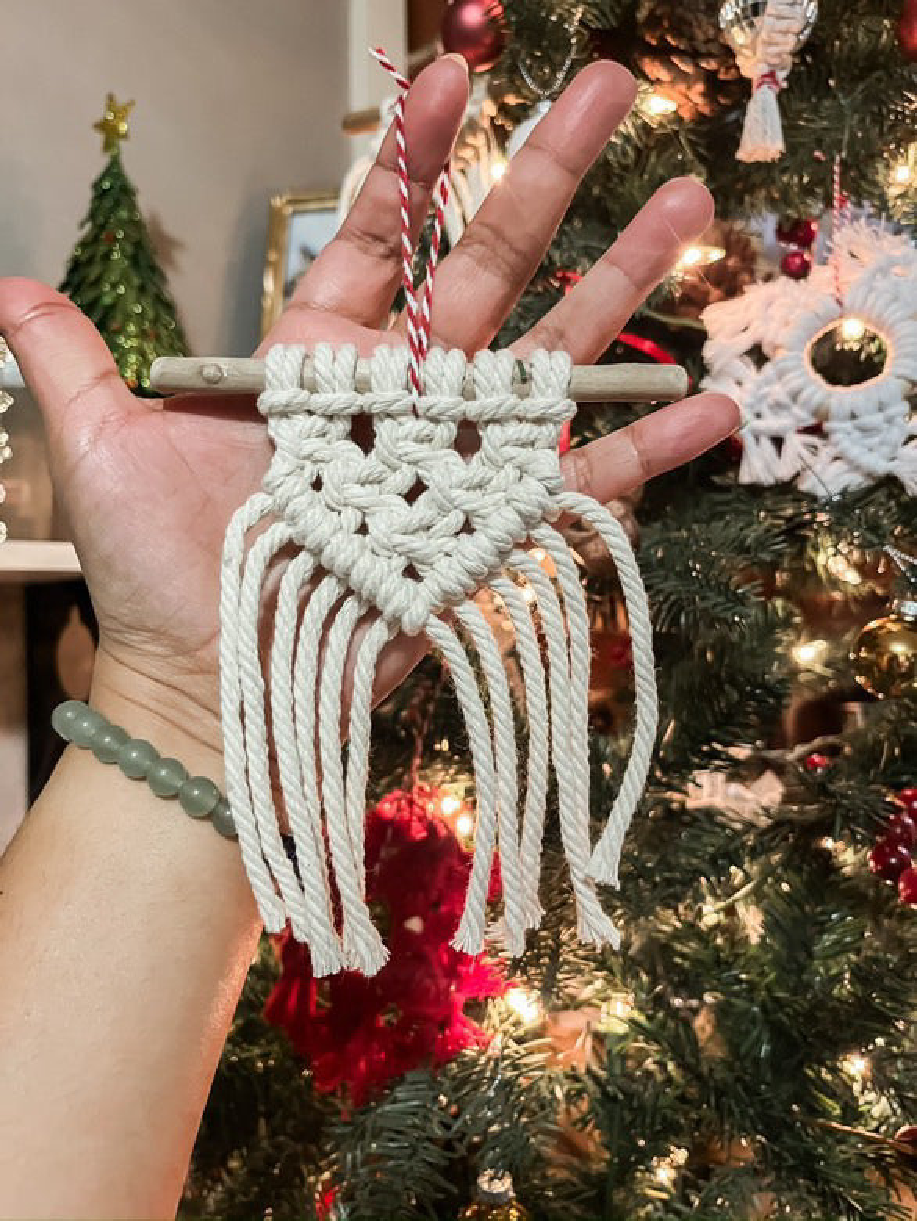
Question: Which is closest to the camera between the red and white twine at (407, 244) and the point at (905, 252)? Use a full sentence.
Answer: The red and white twine at (407, 244) and the point at (905, 252) differ in depth, and the closer of them is the red and white twine at (407, 244).

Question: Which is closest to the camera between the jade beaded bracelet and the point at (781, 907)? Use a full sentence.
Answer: The jade beaded bracelet and the point at (781, 907) differ in depth, and the closer of them is the jade beaded bracelet.

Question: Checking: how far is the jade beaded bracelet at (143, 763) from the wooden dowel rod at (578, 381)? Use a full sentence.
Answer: Measured in 3D, the distance from the jade beaded bracelet at (143, 763) to the wooden dowel rod at (578, 381) is 13.7 centimetres.

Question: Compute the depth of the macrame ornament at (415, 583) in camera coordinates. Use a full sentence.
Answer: The distance between the camera and the macrame ornament at (415, 583) comes out to 35.1 centimetres.

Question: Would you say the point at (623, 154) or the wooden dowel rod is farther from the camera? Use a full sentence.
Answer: Comparing the point at (623, 154) with the wooden dowel rod, the object at greater depth is the point at (623, 154).

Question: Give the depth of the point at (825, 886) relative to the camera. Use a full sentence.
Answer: Seen from the camera, the point at (825, 886) lies at a depth of 46.3 centimetres.

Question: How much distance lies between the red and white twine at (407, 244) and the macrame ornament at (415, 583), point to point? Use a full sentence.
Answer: Measured point to point, the red and white twine at (407, 244) and the macrame ornament at (415, 583) are 8.4 centimetres apart.

